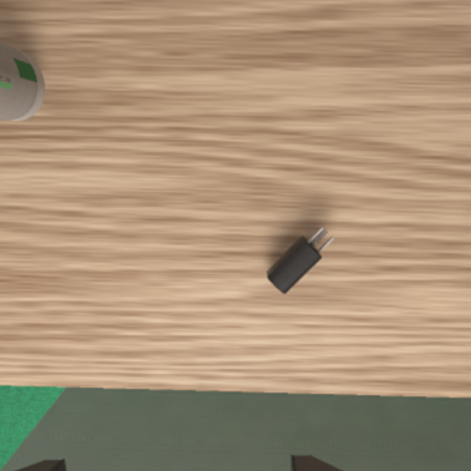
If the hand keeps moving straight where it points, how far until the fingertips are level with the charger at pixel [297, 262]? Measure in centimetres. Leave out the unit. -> 28.1
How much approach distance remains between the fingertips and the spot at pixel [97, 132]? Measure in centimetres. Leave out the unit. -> 31.5
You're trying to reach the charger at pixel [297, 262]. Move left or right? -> right
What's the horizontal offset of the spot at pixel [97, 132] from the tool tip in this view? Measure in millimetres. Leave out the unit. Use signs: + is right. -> -106
